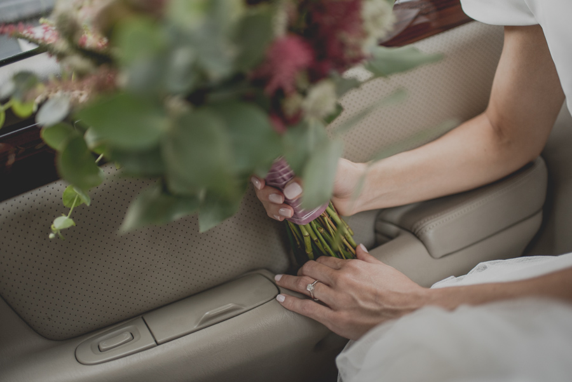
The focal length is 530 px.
* **camera-to-point (484, 183) distance:** 0.800 m.
* **farther target (the mauve ribbon wrap at pixel (280, 182), the green stems bundle at pixel (322, 237)):** The green stems bundle.
* **camera range gap point (459, 49) over point (335, 273):** 0.149 m.
* **Euclidean distance the green stems bundle at pixel (322, 237) to point (484, 183):** 0.290 m.
* **point (171, 37) depth:** 0.356 m.
* **distance the mauve ribbon wrap at pixel (280, 182) to point (171, 37):** 0.259 m.
